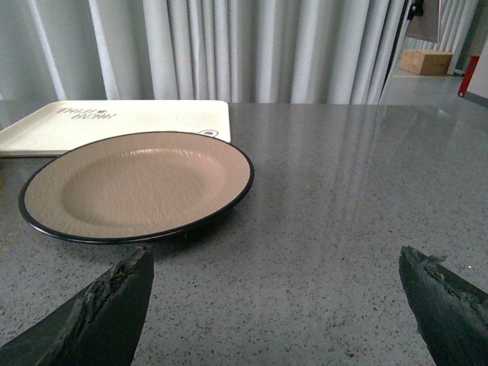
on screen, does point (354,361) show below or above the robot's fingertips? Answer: Point (354,361) appears below the robot's fingertips in the shot.
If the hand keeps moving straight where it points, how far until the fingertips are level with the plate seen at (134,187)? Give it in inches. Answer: Still 8.4 inches.
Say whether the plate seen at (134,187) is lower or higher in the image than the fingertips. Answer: In the image, the plate seen at (134,187) appears higher than the fingertips.
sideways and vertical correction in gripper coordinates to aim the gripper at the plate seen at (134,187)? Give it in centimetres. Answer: The gripper should go 13.0 centimetres left and 9.9 centimetres down.
